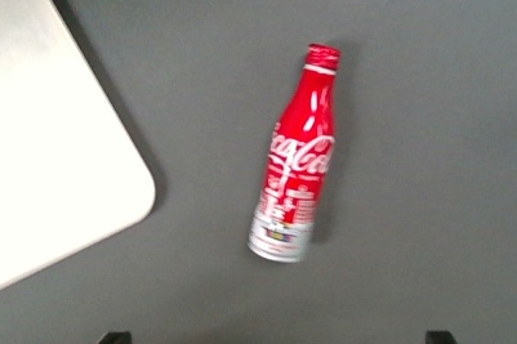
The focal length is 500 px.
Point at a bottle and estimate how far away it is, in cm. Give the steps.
Pixel: (295, 157)
Edge pixels: (274, 260), (325, 46)
Apparent size = sqrt((325 - 274)**2 + (260 - 46)**2) = 220 px
Real size ~ 18.6 cm
Distance from the camera = focal length * real size / apparent size = 500 * 18.6 / 220 = 42.3 cm
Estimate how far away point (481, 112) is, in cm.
45.1
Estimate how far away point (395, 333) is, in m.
0.50
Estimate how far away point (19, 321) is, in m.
0.50
